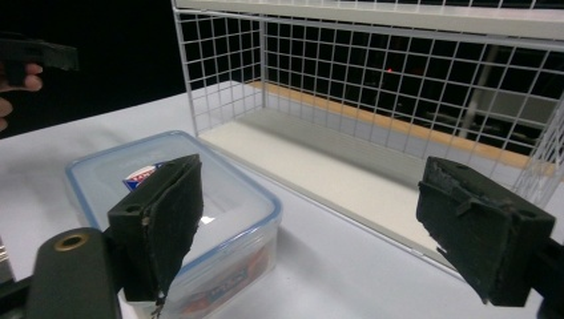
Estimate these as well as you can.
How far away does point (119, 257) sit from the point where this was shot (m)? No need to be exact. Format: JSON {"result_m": 0.07}
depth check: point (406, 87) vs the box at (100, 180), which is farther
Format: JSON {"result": "point (406, 87)"}
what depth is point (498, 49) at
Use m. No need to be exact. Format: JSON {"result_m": 0.38}
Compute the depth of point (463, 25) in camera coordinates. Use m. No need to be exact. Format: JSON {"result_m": 0.19}
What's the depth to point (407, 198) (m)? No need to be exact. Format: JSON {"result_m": 0.32}
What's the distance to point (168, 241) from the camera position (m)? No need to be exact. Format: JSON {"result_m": 0.07}
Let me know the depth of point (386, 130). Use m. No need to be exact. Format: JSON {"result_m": 0.47}
